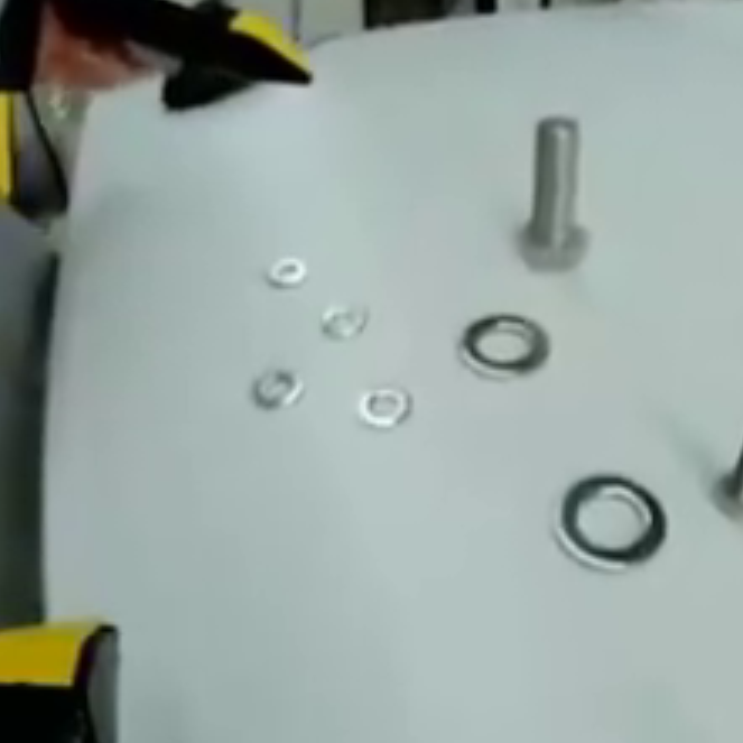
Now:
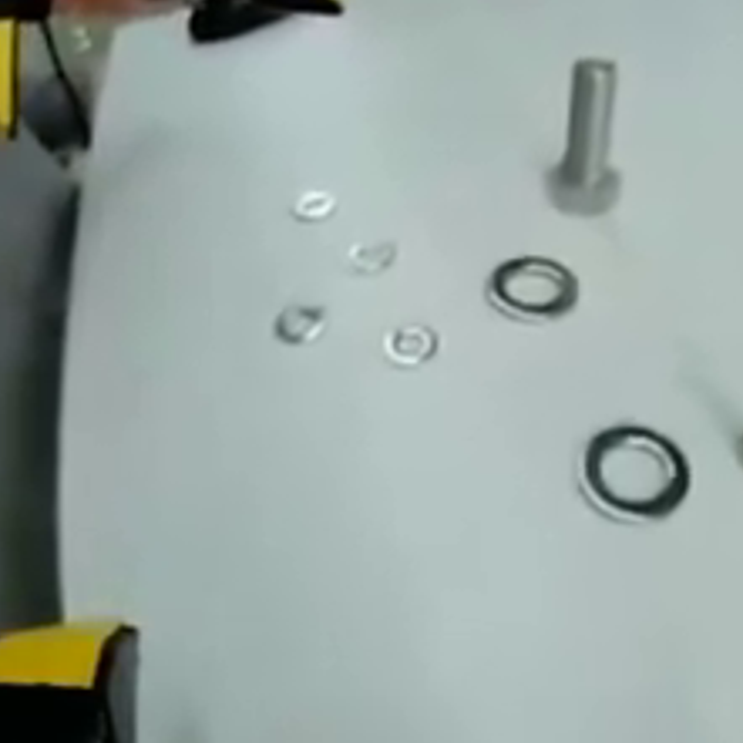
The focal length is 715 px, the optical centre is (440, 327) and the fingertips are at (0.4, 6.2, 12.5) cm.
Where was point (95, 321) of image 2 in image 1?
[76, 386]
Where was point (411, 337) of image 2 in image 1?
[386, 399]
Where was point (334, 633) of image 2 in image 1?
[318, 681]
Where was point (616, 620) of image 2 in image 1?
[597, 664]
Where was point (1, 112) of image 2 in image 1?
[2, 185]
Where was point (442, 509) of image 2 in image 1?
[420, 563]
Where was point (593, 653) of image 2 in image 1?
[574, 696]
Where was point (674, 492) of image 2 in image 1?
[650, 539]
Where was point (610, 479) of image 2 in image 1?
[586, 529]
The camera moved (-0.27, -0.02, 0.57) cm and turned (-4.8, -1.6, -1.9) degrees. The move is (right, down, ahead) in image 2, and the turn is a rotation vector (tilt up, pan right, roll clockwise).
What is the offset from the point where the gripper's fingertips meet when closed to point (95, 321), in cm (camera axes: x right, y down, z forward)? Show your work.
Same point in image 1: (76, 386)
Lens distortion: too large to triangulate
Estimated depth ≈ 27.1 cm
Right of the camera ≈ -14.2 cm
Down from the camera ≈ -0.3 cm
From the fingertips = (right, down, depth) - fingertips = (-14.2, -0.3, 27.1) - (0.4, 6.2, 12.5) = (-14.6, -6.5, 14.6) cm
If I closed now, would that point be between the fingertips? no
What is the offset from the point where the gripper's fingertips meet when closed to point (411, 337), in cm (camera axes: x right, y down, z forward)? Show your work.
Same point in image 1: (386, 399)
Lens distortion: small
Without the rotation = (386, 399) rotated by (4.8, 1.6, 1.9) degrees = (405, 337)
Disparity in x = 405 - 411 = -6 px, too small to triangulate
Estimated depth ≈ 25.9 cm
Right of the camera = (x - centre x) * depth / focal length = (411 - 440) * 25.9 / 715 = -1.1 cm
Down from the camera = (y - centre y) * depth / focal length = (337 - 327) * 25.9 / 715 = 0.4 cm
From the fingertips = (right, down, depth) - fingertips = (-1.1, 0.4, 25.9) - (0.4, 6.2, 12.5) = (-1.5, -5.8, 13.4) cm
If I closed now, would that point be between the fingertips? no
